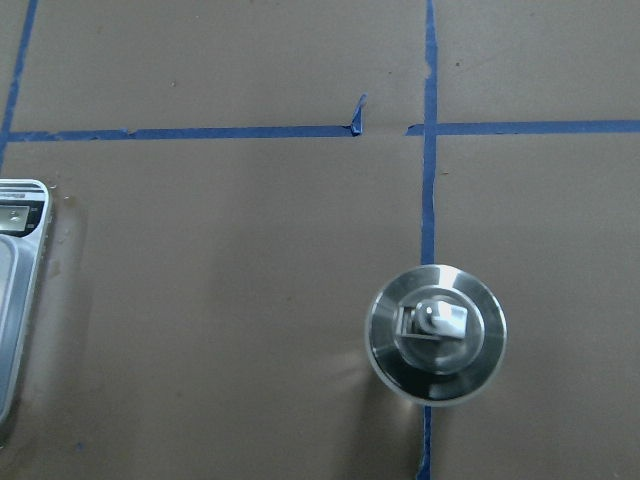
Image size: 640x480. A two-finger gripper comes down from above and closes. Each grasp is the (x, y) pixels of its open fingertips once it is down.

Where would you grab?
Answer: [[398, 253], [470, 418]]

